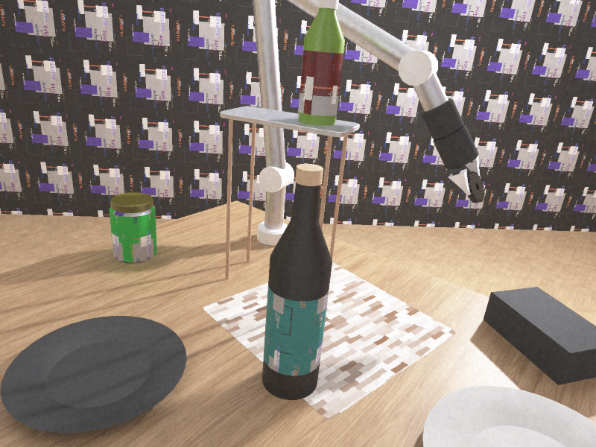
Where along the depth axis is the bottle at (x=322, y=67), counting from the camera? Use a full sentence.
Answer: The z-distance from the camera to the bottle at (x=322, y=67) is 26.3 inches.
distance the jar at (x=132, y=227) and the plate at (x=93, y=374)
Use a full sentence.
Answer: The distance from the jar at (x=132, y=227) to the plate at (x=93, y=374) is 12.5 inches.
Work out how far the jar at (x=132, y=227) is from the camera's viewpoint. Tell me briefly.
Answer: The depth at the jar at (x=132, y=227) is 33.3 inches.
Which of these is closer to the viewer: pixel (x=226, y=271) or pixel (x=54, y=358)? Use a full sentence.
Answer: Pixel (x=226, y=271) and pixel (x=54, y=358) differ in depth, and the closer of them is pixel (x=54, y=358).
